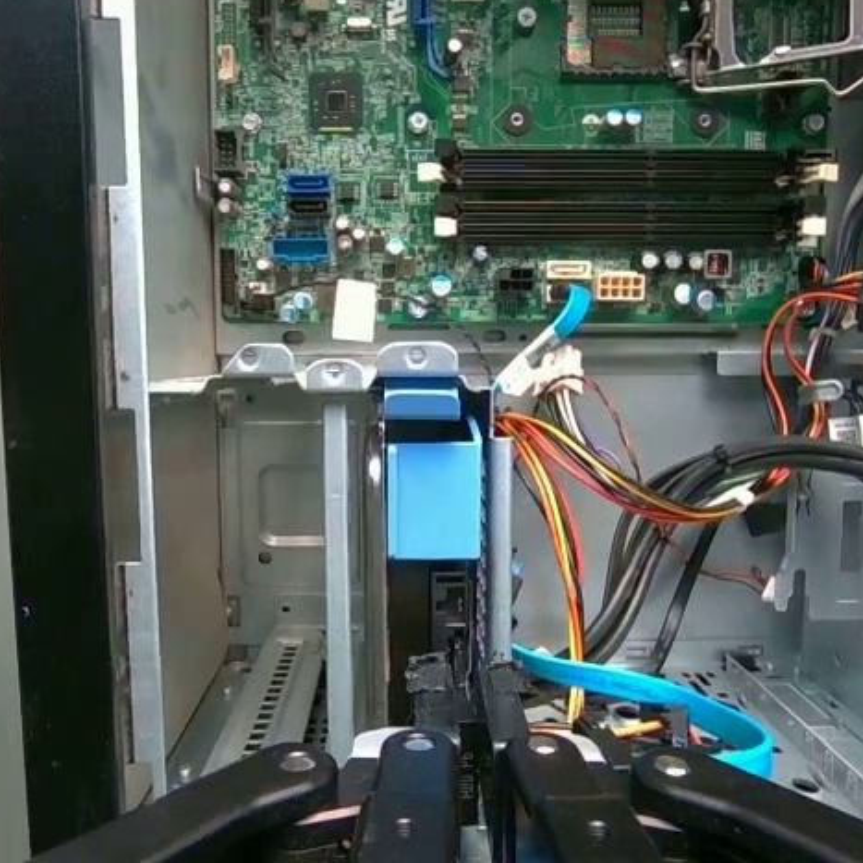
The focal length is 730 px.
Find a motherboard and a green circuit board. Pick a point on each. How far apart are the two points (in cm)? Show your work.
Motherboard: pixel (474, 146), depth: about 29.3 cm
Green circuit board: pixel (318, 87), depth: about 29.0 cm
Gap across the image: about 6.6 cm
Depth gap = 29.3 - 29.0 = 0.3 cm
Distance = sqrt(gap across the image^2 + depth gap^2) = sqrt(6.6^2 + 0.3^2) = 6.6 cm
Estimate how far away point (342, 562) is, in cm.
16.8
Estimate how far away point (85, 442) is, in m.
0.14
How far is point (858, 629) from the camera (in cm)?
27.9
